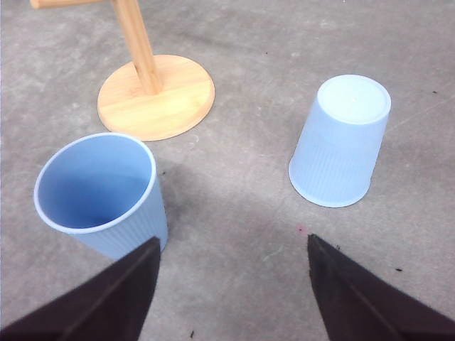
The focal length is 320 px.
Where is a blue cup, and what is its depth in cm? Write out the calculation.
Location: (332, 163)
Endpoints: (319, 204), (362, 76)
Size in pixels = √((362 - 319)² + (204 - 76)²) = 135 px
Actual size ≈ 12.5 cm
Distance from the camera = focal length × actual size / size in pixels = 320 × 12.5 / 135 = 29.6 cm
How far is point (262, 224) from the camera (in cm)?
31.5
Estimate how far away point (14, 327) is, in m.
0.07
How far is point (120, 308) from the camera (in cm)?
8.8
